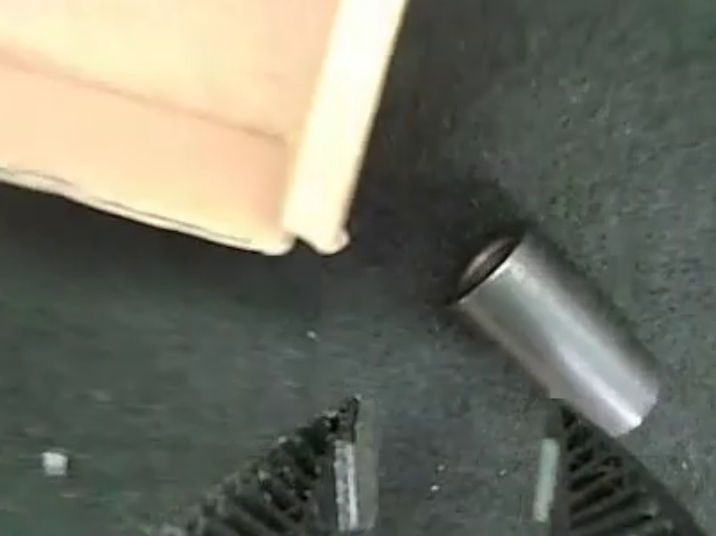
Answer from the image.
Relative to the camera, pixel (x=656, y=202) sits at a depth of 13.1 cm.
The distance from the camera to the sleeve @ (x=559, y=333) is 13.1 cm.
The estimated depth of pixel (x=288, y=70) from the camera is 13.2 cm.
Pixel (x=83, y=327) lies at roughly 15.3 cm from the camera.
The straight-line distance between pixel (x=709, y=100) and the sleeve @ (x=559, y=333) is 4.3 cm.
